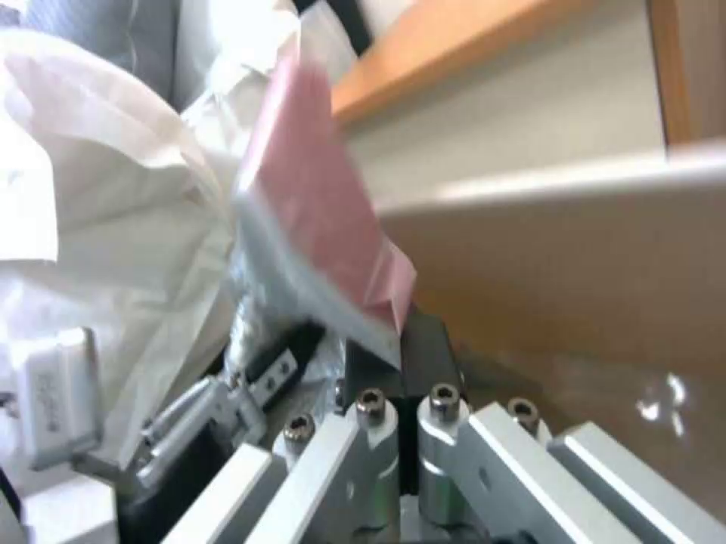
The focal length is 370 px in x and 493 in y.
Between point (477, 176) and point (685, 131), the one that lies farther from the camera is point (477, 176).
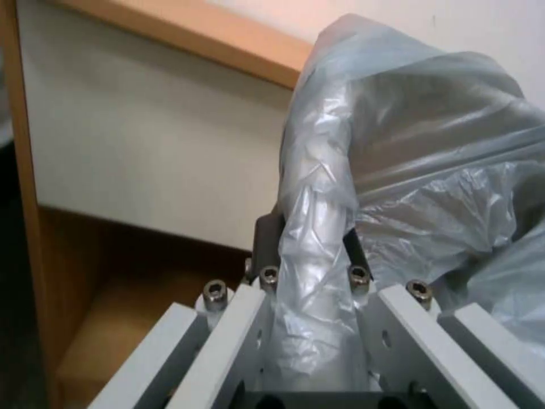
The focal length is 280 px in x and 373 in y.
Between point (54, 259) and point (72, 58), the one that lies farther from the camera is point (54, 259).
